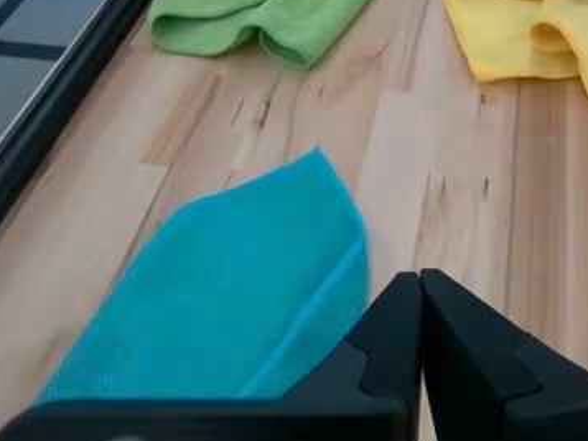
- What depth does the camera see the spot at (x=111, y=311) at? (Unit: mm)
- 313 mm
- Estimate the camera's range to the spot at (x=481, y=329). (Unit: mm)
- 74 mm
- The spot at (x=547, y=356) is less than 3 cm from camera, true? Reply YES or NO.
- NO
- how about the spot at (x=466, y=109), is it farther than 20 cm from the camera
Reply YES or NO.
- YES
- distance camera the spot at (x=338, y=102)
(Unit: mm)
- 384 mm
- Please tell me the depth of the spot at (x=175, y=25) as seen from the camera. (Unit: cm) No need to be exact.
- 45 cm
